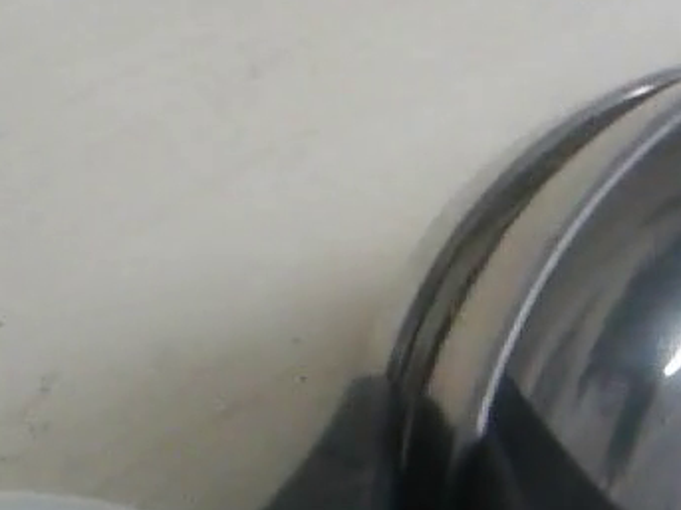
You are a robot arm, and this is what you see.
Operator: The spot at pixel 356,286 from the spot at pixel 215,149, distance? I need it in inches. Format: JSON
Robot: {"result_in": 1.5}
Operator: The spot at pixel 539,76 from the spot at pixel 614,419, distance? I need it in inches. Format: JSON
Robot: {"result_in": 3.5}
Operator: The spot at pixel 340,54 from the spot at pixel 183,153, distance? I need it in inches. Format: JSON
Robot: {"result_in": 1.5}
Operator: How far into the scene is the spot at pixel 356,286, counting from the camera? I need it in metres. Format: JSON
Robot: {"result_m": 0.199}
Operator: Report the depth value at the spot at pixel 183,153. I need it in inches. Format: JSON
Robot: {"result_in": 7.7}
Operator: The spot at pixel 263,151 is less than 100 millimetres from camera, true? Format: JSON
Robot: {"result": false}
